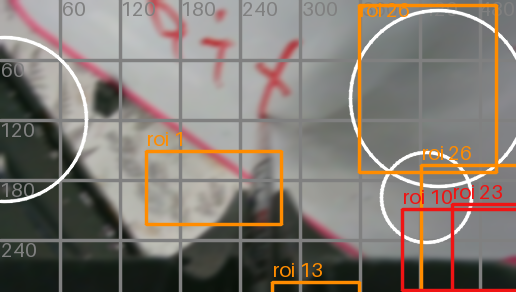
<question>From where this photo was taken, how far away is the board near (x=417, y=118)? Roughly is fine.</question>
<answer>13 cm</answer>
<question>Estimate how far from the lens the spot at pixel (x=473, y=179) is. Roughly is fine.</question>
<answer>14 cm</answer>
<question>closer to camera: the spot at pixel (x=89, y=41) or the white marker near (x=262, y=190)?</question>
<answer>the white marker near (x=262, y=190)</answer>
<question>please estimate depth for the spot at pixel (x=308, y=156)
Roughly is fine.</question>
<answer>19 cm</answer>
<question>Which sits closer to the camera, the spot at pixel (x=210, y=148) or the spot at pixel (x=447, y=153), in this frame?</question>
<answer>the spot at pixel (x=447, y=153)</answer>
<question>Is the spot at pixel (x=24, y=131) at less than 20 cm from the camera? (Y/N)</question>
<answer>N</answer>
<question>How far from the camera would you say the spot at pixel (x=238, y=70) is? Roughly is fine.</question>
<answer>17 cm</answer>
